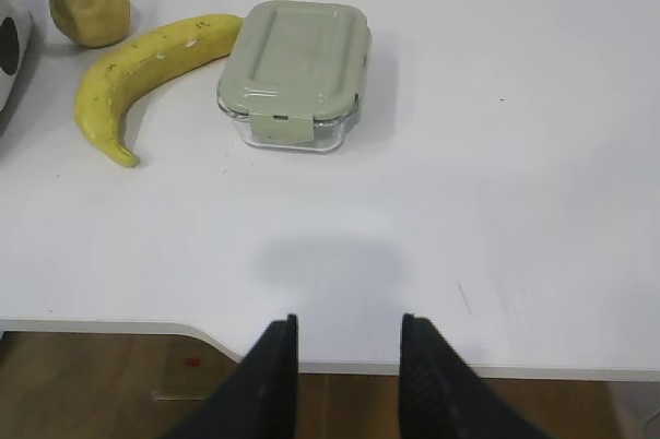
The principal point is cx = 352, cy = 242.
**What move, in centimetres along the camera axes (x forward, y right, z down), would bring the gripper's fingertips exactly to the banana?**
(33.8, -15.1, -18.9)

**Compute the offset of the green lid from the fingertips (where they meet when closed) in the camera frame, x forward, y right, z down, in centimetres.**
(27.7, -4.1, -15.2)

